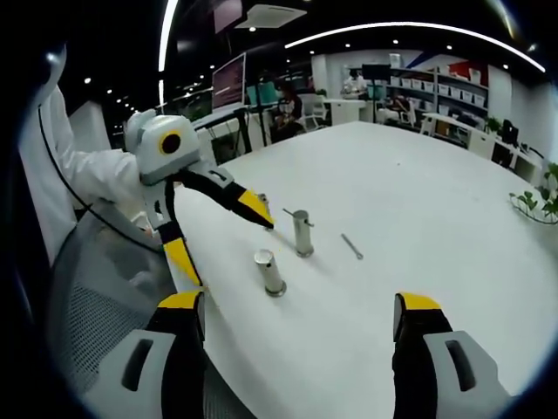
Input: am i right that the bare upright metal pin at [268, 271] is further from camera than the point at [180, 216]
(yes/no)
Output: no
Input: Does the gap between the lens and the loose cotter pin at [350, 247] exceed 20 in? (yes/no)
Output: no
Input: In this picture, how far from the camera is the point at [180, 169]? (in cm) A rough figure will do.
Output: 19 cm
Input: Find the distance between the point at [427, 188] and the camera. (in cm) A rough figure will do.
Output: 34 cm
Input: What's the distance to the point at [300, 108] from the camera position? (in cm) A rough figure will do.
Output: 215 cm
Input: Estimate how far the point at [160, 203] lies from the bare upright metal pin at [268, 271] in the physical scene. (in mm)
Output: 134 mm
